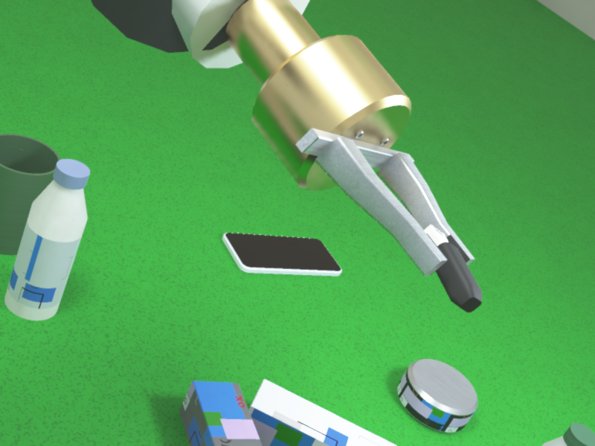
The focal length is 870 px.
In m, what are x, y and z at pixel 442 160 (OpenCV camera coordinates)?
(0.270, -0.116, 1.619)

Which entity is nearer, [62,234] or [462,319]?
[62,234]

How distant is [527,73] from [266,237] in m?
1.595

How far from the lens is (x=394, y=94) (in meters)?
0.429

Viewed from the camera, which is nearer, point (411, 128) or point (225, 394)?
point (225, 394)

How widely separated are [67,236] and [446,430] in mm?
445

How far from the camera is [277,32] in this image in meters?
0.453

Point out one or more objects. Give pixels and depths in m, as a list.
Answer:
- bottle (49, 244): 0.785 m
- can (437, 395): 0.923 m

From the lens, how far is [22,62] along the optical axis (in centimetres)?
127.8

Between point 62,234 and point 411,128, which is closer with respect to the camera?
point 62,234

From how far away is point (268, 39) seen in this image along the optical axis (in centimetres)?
45.3

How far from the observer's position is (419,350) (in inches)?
41.31

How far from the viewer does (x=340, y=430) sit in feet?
2.661

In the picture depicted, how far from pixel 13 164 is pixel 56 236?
0.580 ft

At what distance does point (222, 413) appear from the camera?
765 mm

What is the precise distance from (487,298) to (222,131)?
1.558 feet

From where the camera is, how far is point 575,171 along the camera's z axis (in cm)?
188.6

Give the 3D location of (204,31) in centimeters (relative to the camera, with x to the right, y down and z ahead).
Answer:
(-5.0, -10.3, 46.6)
